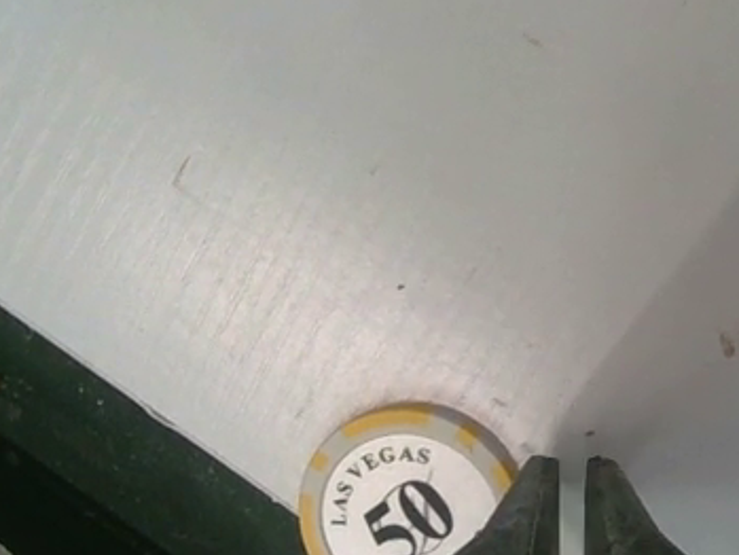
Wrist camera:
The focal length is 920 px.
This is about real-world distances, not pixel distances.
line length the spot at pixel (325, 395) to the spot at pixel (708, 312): 67 millimetres
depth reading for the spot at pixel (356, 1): 153 millimetres
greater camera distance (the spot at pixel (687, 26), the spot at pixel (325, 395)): The spot at pixel (325, 395)
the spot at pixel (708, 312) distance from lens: 137 millimetres
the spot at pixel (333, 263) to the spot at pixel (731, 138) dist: 68 millimetres
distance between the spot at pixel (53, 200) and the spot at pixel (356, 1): 65 millimetres
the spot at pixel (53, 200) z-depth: 176 millimetres
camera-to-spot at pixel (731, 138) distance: 134 millimetres
